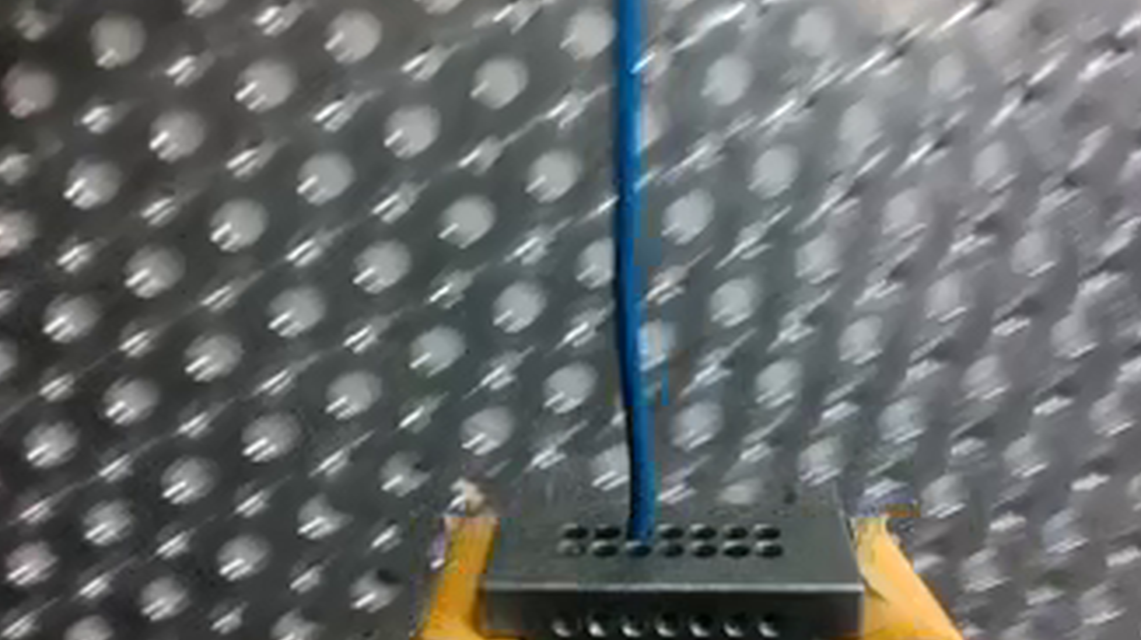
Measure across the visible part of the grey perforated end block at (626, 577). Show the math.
Actual size ≈ 4.0 cm
Endpoints: (488, 577), (859, 577)
Size in the image = 859 - 488 = 371 px
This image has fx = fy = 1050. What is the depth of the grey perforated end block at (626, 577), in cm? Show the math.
Distance = focal length * actual size / size in the image = 1050 * 4.0 / 371 = 11.3 cm
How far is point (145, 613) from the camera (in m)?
0.229
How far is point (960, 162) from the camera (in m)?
0.212
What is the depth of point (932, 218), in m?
0.215
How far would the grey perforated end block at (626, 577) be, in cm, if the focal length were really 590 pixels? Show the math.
Distance = focal length * actual size / size in the image = 590 * 4.0 / 371 = 6.4 cm
